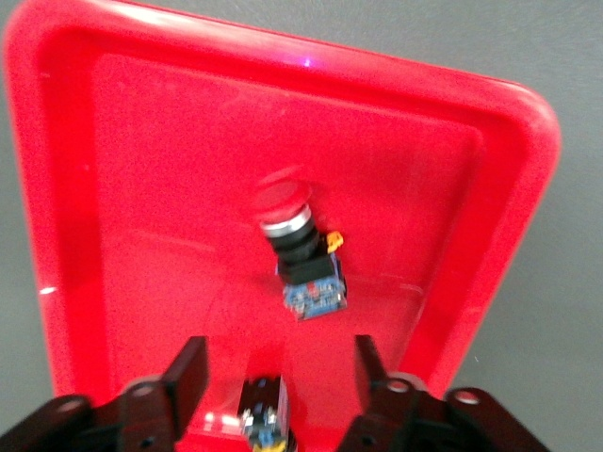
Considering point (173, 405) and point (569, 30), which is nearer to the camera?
point (173, 405)

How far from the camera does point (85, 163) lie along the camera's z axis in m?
0.206

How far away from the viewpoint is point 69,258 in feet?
0.718

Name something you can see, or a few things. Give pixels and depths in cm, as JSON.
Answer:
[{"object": "red button", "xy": [264, 418], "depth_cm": 25.4}]

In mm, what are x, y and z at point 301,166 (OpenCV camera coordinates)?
(-2, -37, 210)

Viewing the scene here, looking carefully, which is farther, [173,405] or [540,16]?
[540,16]

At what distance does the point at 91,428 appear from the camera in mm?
104

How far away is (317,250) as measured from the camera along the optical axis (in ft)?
0.691

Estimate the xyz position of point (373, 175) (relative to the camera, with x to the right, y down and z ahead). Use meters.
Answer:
(0.040, -0.032, 0.211)

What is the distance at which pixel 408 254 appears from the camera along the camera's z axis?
233 millimetres

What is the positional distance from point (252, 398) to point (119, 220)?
0.155 meters

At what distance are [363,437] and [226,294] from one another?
0.582 feet

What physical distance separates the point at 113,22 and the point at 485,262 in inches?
8.68

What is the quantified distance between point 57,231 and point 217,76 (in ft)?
0.412

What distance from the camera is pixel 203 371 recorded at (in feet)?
0.520

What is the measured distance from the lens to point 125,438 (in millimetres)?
87

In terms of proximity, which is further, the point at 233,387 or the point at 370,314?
the point at 233,387

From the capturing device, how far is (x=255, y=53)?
16.8 cm
